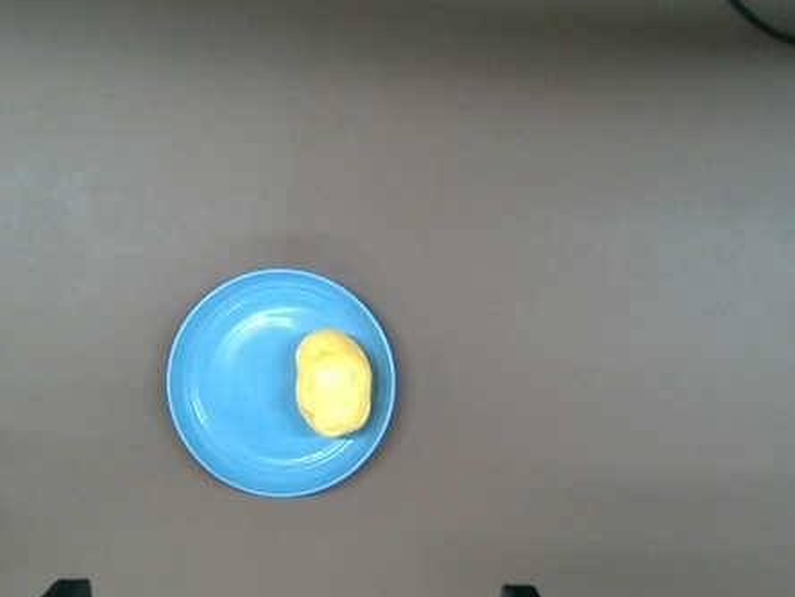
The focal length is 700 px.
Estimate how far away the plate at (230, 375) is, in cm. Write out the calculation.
Physical size ~ 20.0 cm
Edge pixels: (167, 382), (394, 382)
Apparent size = 394 - 167 = 227 px
Distance from the camera = focal length * physical size / apparent size = 700 * 20.0 / 227 = 61.7 cm
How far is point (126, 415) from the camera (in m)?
0.626
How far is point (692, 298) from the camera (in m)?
0.616
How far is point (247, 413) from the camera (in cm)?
61.9
